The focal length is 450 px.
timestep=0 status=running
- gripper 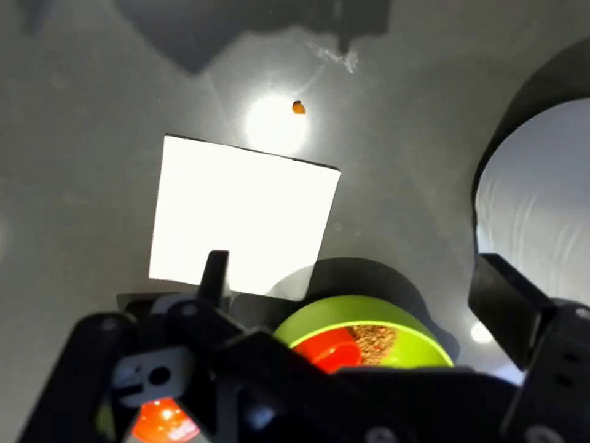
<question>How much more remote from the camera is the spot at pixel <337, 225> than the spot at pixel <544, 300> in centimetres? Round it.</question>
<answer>31 centimeters</answer>
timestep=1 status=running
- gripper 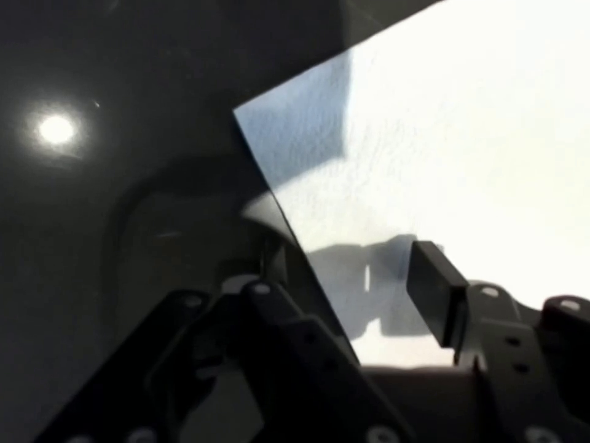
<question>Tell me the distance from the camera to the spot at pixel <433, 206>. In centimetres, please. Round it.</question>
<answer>18 centimeters</answer>
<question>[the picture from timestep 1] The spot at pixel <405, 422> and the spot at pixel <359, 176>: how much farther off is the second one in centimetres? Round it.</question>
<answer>10 centimeters</answer>
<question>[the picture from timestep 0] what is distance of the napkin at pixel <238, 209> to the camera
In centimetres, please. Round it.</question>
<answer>43 centimeters</answer>
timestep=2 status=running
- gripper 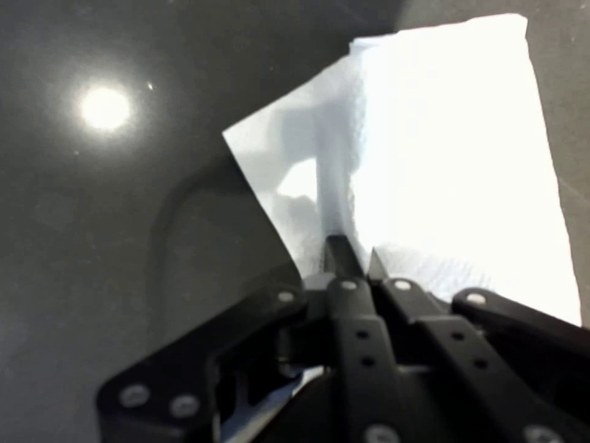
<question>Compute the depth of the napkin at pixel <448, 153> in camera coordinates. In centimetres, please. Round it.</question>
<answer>16 centimeters</answer>
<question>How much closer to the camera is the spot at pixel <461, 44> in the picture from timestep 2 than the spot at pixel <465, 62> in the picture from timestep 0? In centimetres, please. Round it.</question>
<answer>24 centimeters</answer>
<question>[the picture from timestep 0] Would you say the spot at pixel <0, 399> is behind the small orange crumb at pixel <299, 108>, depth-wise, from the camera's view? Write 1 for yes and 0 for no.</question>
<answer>1</answer>
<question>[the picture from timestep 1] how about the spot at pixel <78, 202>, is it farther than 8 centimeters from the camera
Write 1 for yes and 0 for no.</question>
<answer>1</answer>
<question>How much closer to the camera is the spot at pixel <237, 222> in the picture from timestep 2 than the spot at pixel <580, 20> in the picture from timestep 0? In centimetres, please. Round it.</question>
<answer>21 centimeters</answer>
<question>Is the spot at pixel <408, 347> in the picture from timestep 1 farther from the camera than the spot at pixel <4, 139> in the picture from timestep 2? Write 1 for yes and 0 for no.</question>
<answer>1</answer>
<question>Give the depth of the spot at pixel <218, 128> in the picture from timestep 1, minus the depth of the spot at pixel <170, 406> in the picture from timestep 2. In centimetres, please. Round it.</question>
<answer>8 centimeters</answer>
